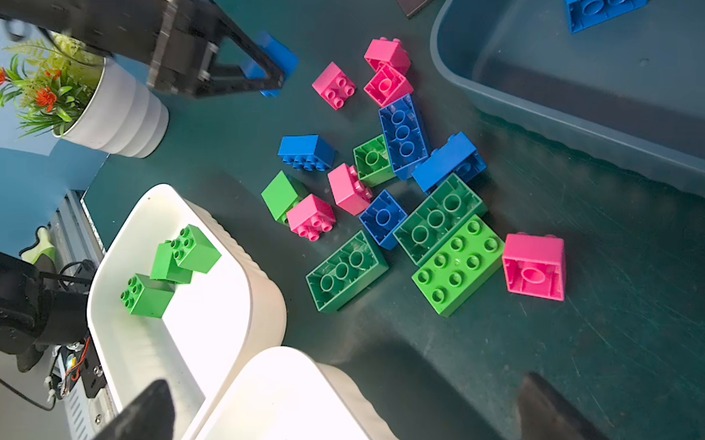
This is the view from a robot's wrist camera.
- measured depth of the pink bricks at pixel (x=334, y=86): 0.379 metres
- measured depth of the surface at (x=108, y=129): 0.507 metres
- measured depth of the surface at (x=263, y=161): 0.436 metres
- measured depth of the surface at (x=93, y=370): 0.482 metres
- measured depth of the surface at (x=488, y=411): 0.257 metres
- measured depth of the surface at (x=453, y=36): 0.285 metres
